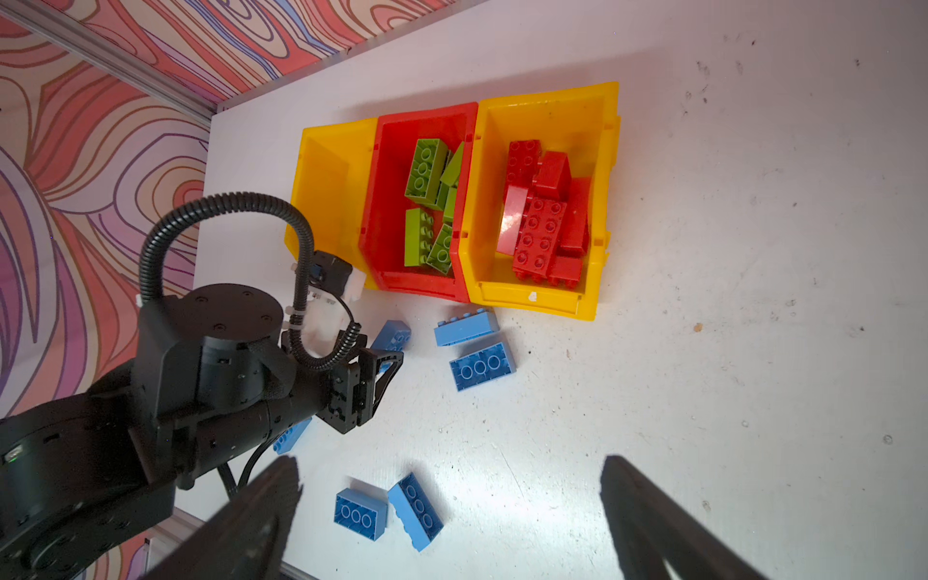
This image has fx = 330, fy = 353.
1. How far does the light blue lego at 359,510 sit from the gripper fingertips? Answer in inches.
14.5 inches
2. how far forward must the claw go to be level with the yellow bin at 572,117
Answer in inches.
10.4 inches
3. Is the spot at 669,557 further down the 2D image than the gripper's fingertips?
yes
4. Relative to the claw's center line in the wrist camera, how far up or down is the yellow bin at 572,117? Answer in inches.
3.3 inches up
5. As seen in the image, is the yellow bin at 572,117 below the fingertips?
no
